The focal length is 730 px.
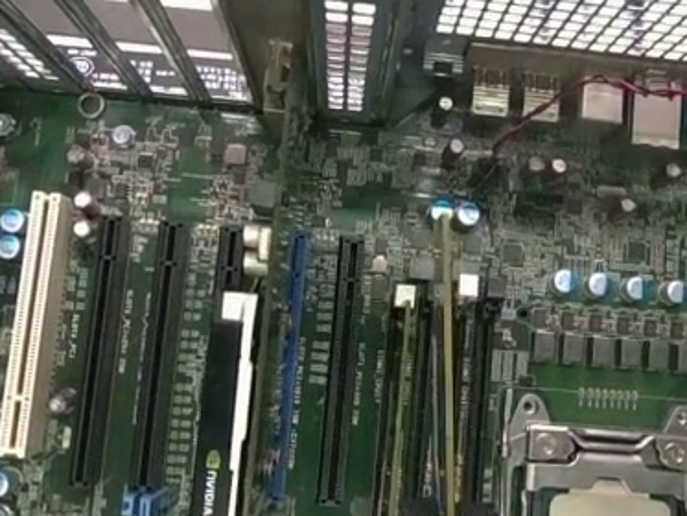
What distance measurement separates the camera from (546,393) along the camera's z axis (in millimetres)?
254

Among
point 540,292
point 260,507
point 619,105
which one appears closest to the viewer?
point 260,507

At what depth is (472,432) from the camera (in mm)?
251

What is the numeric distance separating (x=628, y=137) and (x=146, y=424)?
189 millimetres

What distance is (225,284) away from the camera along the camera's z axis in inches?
10.01

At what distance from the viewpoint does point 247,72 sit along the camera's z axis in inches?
8.82

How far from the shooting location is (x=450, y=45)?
235mm

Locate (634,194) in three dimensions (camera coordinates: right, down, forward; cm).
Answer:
(10.8, -2.4, 26.3)

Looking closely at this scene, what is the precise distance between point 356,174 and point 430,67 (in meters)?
0.046

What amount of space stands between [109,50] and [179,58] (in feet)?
0.068

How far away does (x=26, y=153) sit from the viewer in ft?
0.862

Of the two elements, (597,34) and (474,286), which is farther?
(474,286)

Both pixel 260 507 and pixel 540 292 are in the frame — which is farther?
pixel 540 292

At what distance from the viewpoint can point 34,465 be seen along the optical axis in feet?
0.825

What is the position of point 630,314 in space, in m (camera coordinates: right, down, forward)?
(0.104, 0.020, 0.257)

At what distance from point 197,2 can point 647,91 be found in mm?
147

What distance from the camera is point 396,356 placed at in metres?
0.255

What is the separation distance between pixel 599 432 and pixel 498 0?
0.148m

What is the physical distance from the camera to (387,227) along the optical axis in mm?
261

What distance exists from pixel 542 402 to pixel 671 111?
109 mm

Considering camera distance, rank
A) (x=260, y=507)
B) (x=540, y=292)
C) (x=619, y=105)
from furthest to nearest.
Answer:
1. (x=540, y=292)
2. (x=619, y=105)
3. (x=260, y=507)

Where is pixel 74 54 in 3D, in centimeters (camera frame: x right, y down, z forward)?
(-8.1, -6.2, 22.7)

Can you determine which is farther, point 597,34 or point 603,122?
point 603,122
